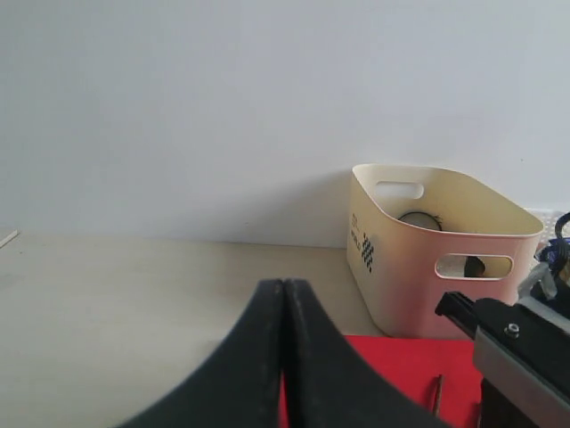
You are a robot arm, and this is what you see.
Between the spot at (428, 273) and the spot at (230, 158), the object deeper in the scene is the spot at (230, 158).
Comparing how far the spot at (422, 237) and the spot at (110, 229) are from the camera, the nearer is the spot at (422, 237).
The real-world distance between the spot at (422, 237) and the spot at (408, 108) is approximately 24.8 cm.
From the viewpoint of this photo, the spot at (408, 108) is 61.4 cm away.
